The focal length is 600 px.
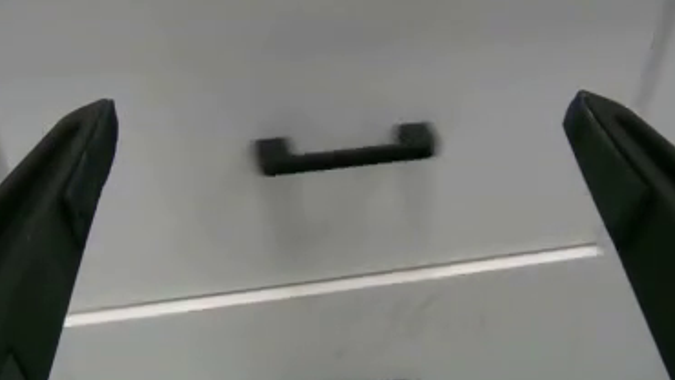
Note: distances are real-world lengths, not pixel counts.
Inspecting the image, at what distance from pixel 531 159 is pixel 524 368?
202mm

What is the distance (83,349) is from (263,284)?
12.5cm

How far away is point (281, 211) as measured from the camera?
1.198 feet

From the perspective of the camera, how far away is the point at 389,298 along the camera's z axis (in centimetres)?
41.9

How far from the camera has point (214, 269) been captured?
379mm

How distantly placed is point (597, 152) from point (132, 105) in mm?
246

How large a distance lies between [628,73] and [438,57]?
0.407ft

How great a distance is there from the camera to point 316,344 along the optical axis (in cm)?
42.8

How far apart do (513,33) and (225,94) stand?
16.2cm

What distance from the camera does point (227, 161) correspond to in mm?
337

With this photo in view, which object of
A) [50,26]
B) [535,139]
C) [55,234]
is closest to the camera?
[55,234]

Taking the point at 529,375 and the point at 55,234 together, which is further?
the point at 529,375

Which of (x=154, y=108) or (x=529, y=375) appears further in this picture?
(x=529, y=375)

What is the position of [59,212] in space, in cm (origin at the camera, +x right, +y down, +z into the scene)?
(-4.7, 0.4, 9.9)

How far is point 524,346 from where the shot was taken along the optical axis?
485 mm

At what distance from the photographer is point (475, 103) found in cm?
35.2

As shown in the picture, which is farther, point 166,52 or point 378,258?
point 378,258

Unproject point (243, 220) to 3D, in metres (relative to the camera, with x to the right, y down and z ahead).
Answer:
(-0.058, 0.018, 0.363)

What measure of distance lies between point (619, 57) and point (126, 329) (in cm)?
34.7

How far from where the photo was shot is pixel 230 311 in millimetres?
393

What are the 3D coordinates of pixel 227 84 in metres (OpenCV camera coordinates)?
(-0.059, -0.056, 0.310)

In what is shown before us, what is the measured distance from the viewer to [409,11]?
0.309m

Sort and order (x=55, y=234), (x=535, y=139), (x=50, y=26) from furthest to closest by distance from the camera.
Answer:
(x=535, y=139) > (x=50, y=26) > (x=55, y=234)
